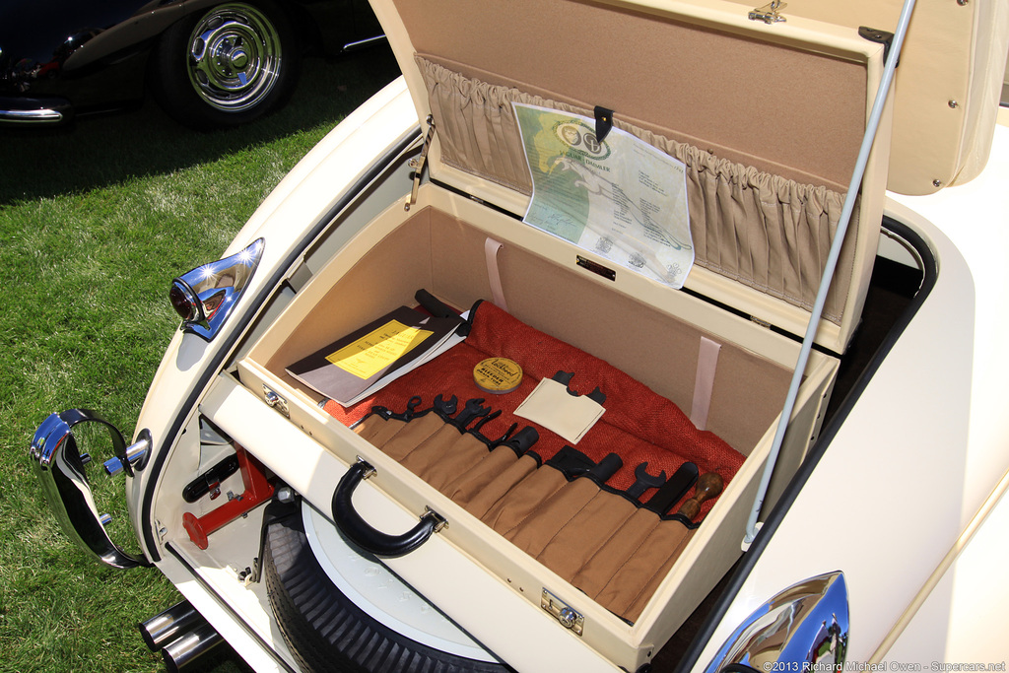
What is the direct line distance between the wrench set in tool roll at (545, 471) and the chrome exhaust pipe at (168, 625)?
About 0.6m
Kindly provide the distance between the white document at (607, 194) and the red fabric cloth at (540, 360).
About 0.4m
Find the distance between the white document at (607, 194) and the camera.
About 1.4m
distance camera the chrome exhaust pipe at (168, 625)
About 1.5m
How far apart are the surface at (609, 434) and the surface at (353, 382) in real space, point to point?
About 0.4m
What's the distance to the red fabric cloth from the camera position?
About 1.7m
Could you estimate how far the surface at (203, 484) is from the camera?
About 1.5m
